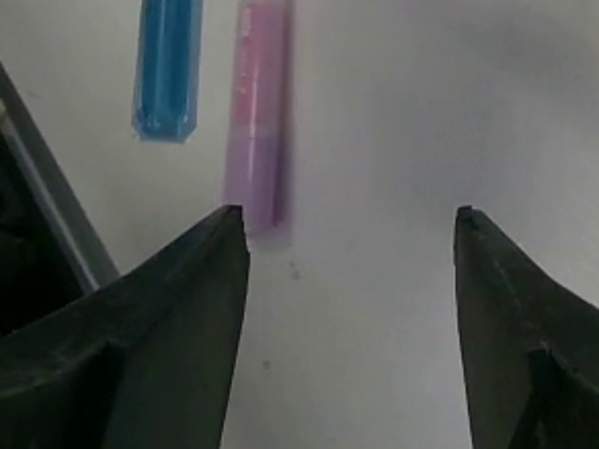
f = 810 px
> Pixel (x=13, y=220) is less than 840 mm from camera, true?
Yes.
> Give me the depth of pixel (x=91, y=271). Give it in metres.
0.43 m.
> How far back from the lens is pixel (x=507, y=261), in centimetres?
11 cm.
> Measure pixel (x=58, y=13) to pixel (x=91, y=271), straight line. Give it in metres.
0.16 m.
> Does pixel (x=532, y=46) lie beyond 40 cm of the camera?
No.
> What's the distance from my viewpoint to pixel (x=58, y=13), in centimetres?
48 cm.
